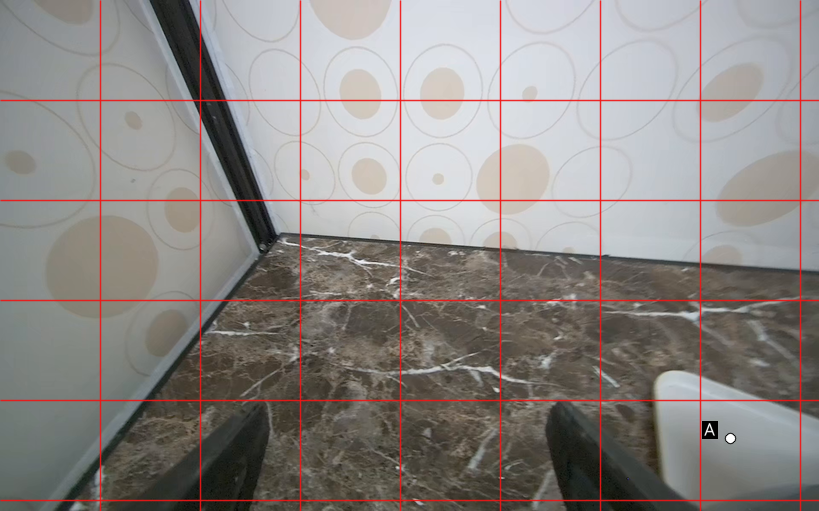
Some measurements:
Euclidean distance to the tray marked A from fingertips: 34.9 cm.
